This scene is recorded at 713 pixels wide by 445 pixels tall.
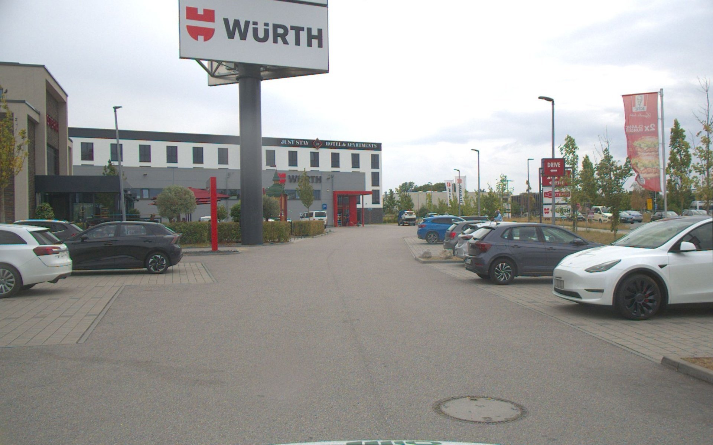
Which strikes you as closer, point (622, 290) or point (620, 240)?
point (622, 290)

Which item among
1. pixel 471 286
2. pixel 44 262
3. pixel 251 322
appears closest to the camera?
pixel 251 322

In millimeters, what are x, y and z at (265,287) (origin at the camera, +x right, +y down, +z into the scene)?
(-2243, 1531, 13935)

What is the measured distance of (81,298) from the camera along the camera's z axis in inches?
481

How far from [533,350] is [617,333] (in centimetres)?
180

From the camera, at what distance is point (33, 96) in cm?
3302

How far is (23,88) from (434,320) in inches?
1256

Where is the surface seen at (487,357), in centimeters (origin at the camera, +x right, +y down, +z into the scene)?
(143, 151, 684)

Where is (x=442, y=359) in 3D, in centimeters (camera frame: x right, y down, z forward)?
(90, 150, 667)

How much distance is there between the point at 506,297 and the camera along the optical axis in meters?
12.0

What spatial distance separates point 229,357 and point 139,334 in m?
2.11

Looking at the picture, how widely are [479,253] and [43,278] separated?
32.4 ft

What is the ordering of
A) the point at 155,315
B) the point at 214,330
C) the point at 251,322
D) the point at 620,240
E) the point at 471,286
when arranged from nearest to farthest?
the point at 214,330, the point at 251,322, the point at 155,315, the point at 620,240, the point at 471,286

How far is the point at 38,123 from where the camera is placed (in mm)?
32720

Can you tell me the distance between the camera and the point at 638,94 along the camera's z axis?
24.8 metres

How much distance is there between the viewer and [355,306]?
1098cm

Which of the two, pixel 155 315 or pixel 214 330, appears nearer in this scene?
pixel 214 330

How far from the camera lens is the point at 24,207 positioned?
2977 centimetres

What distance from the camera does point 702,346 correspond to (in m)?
7.43

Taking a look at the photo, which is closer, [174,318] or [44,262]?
[174,318]

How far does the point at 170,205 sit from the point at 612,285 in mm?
27710

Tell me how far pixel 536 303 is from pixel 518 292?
1.74 metres

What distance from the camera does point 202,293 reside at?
12.9 meters
